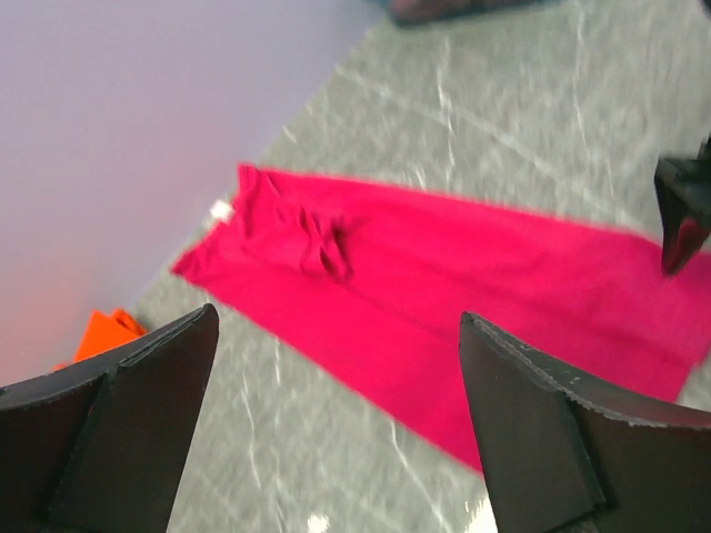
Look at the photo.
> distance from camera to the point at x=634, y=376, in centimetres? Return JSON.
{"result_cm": 32.3}
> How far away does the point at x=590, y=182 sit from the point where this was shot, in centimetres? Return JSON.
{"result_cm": 42.8}
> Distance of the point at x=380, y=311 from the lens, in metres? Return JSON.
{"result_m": 0.456}
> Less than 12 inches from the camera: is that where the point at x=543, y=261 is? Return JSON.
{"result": false}
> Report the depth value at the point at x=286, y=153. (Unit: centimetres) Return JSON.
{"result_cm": 70.2}
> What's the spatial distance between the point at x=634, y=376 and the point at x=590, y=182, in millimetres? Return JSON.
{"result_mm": 198}
